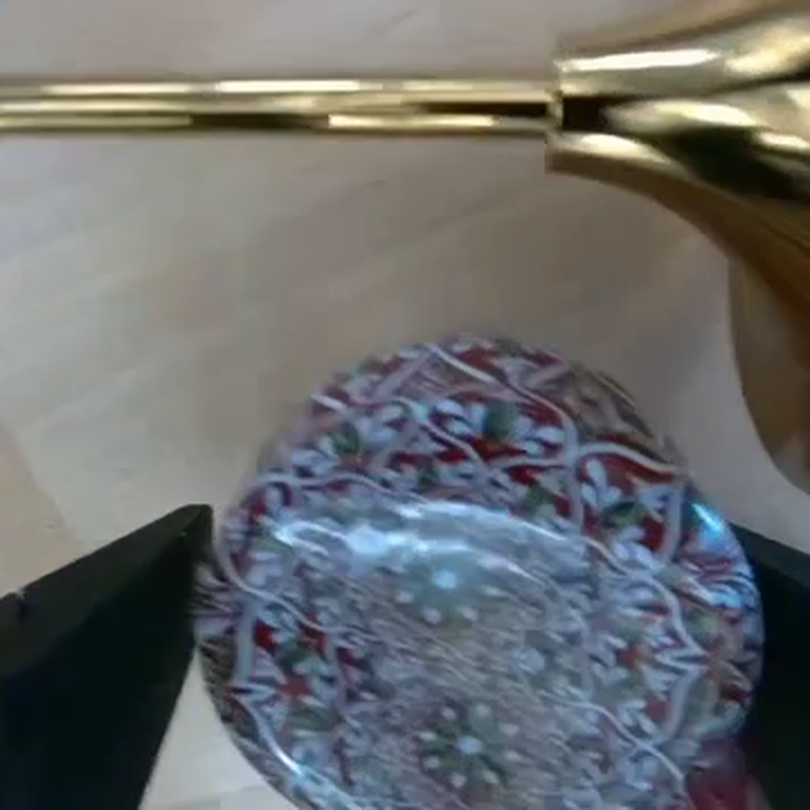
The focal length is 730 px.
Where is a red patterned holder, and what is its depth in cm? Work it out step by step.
Pixel: (482, 637)
Endpoints: (201, 573), (750, 573)
Apparent size = 750 − 201 = 549 px
Physical size ≈ 6.0 cm
Distance from the camera = focal length × physical size / apparent size = 730 × 6.0 / 549 = 8.0 cm
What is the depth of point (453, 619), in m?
0.080
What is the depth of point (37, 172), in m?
0.103
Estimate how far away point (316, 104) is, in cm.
9.7
